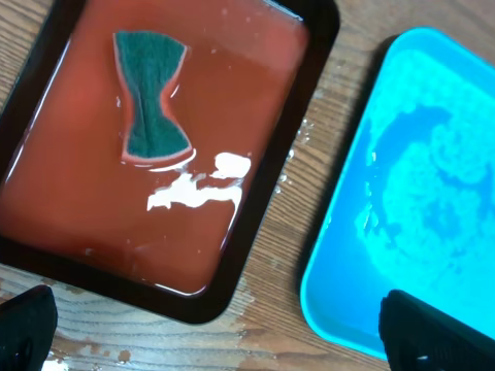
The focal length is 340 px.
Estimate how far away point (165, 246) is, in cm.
26.7
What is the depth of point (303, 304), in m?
0.281
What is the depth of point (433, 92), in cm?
33.1
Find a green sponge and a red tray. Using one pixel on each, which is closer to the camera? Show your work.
Green sponge: pixel (150, 98), depth ≈ 23.5 cm
Red tray: pixel (242, 123), depth ≈ 28.1 cm
Depths: 23.5 < 28.1
Answer: green sponge
